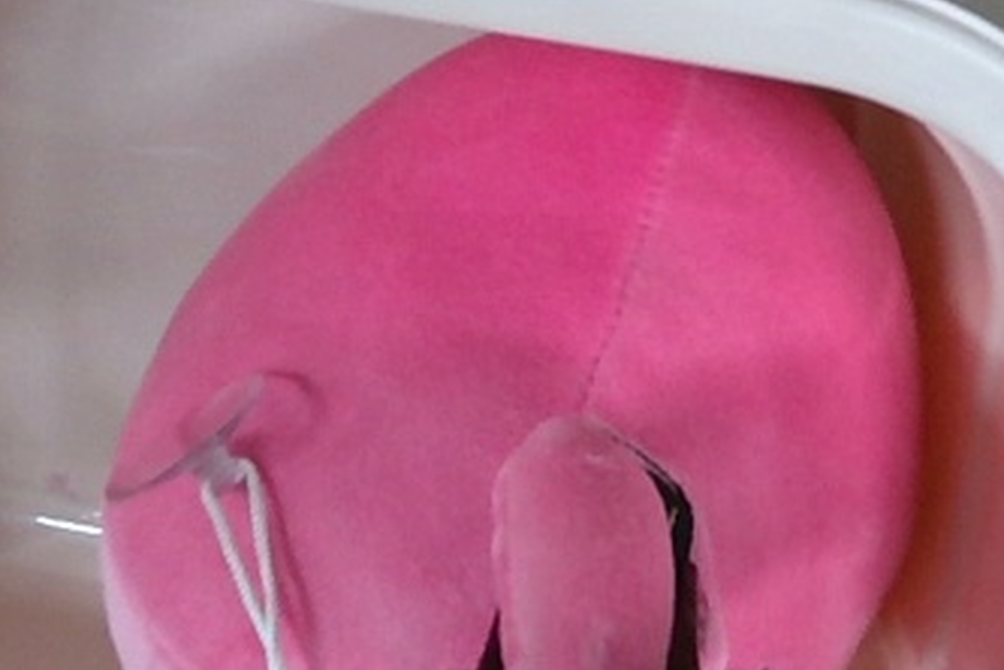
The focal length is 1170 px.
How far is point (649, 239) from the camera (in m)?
0.177
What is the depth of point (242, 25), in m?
0.290
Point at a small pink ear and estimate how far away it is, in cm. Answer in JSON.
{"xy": [583, 547], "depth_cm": 11.7}
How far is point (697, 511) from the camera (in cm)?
16.1
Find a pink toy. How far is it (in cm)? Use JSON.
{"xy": [556, 255], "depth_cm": 17.4}
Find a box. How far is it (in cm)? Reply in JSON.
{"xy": [13, 79], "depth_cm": 30.1}
